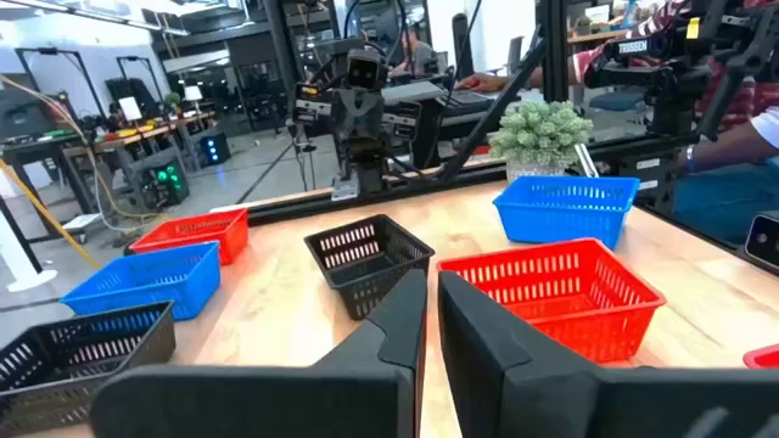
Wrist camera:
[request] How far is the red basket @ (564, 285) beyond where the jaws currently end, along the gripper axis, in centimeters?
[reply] 24.0
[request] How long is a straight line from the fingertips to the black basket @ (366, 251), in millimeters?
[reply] 429
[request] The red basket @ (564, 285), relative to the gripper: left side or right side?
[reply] right
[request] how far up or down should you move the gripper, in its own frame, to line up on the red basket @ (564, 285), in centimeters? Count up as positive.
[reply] -13.1
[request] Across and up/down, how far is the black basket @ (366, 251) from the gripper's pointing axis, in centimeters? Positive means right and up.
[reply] [-4.7, -16.4]
